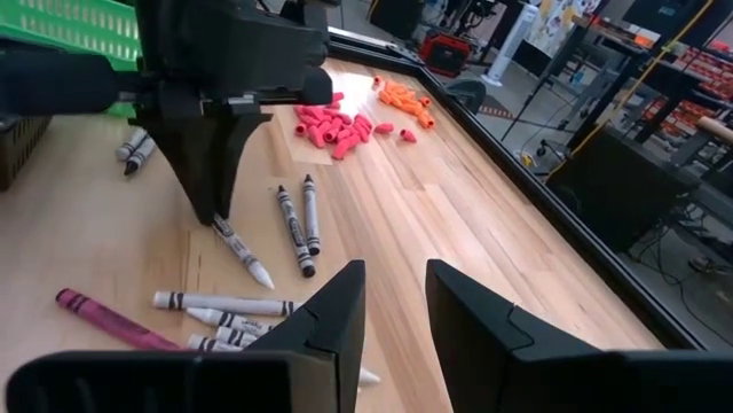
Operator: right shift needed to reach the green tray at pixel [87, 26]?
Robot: No
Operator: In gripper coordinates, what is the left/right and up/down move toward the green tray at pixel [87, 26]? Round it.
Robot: Left by 11 inches and up by 4 inches
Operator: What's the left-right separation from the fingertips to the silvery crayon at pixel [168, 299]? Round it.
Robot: Left by 5 inches
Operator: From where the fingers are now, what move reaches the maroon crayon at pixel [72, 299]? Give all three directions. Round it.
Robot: Left by 6 inches, down by 2 inches and forward by 2 inches
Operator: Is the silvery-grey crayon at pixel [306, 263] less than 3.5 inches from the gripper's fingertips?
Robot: No
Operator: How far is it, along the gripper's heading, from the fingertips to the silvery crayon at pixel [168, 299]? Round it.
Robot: 3 inches
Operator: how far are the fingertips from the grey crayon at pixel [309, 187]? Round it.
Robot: 8 inches
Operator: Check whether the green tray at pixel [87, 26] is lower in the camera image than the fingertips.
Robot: No
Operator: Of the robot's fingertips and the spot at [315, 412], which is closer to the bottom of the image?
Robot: The spot at [315, 412]
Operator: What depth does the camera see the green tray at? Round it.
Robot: 14 inches
